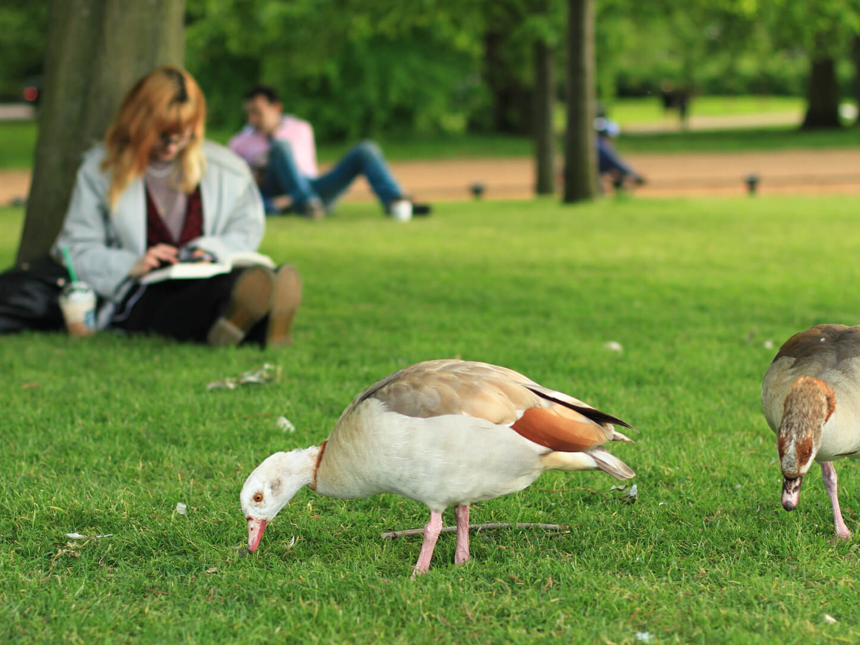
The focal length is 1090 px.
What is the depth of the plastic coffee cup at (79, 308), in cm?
744.1
